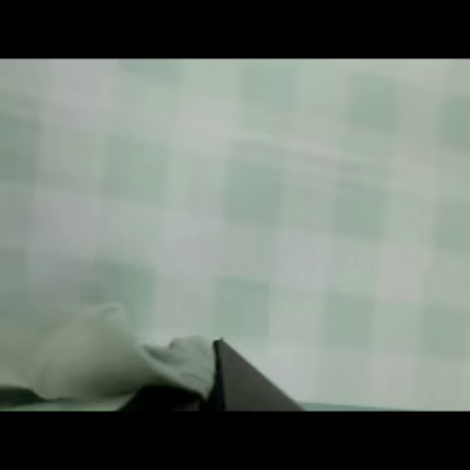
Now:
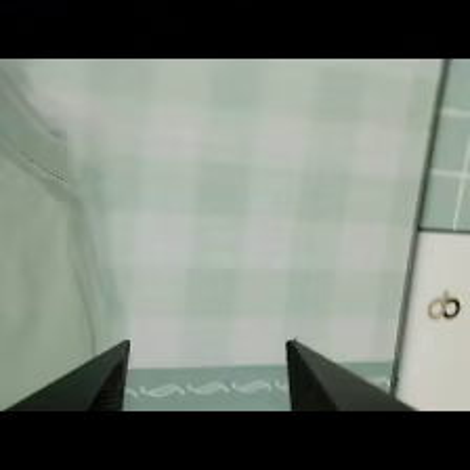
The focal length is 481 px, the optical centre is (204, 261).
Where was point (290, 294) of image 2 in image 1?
[414, 329]
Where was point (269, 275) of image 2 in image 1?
[394, 306]
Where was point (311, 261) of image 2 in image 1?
[436, 295]
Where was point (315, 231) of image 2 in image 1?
[441, 265]
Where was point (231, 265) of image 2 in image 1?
[358, 291]
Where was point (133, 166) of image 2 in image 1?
[272, 179]
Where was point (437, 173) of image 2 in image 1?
out of view
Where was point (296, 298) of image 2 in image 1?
[420, 334]
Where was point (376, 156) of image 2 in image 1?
out of view
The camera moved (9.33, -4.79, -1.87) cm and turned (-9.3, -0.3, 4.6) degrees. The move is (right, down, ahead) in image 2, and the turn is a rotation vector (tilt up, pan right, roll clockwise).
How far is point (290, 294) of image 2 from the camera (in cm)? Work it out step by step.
Match in image 1: (414, 329)
Lens distortion: small
Corrected for the turn = (414, 329) rotated by (9.3, 0.3, -4.6) degrees = (417, 234)
Shift in x = 417 − 290 = 127 px
Pixels from centre = 417 − 204 = 213 px
Depth = (focal length × move right − pixels from centre × move ahead) / shift = (481 × 9.33 − 213 × (-1.87)) / 127 = (4487.73 − (-398.31)) / 127 = 4886.04 / 127 = 38.5 cm
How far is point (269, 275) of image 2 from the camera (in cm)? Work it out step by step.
Match in image 1: (394, 306)
Lens distortion: small
Corrected for the turn = (394, 306) rotated by (9.3, 0.3, -4.6) degrees = (397, 212)
Shift in x = 397 − 269 = 128 px
Pixels from centre = 397 − 204 = 193 px
Depth = (focal length × move right − pixels from centre × move ahead) / shift = (481 × 9.33 − 193 × (-1.87)) / 128 = (4487.73 − (-360.91)) / 128 = 4848.64 / 128 = 37.9 cm
